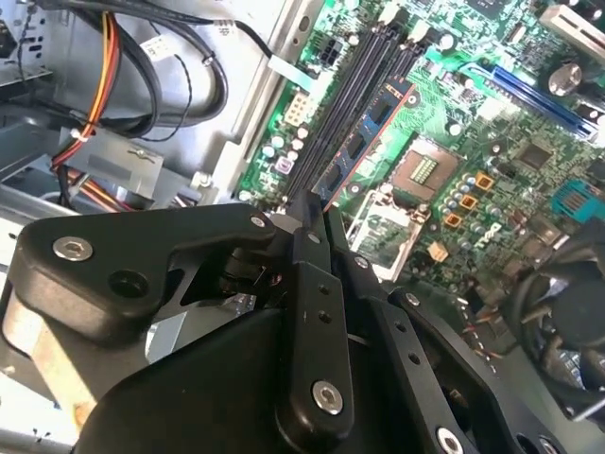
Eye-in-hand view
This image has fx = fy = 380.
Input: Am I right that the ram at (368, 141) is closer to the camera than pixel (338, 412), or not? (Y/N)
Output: N
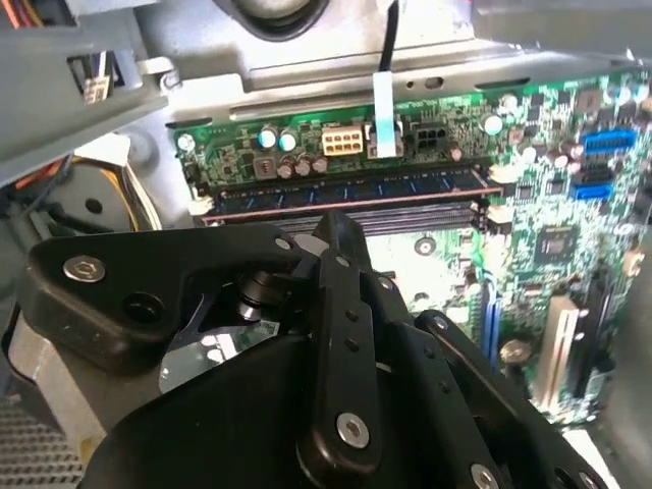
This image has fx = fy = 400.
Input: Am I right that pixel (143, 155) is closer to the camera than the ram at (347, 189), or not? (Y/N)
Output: N
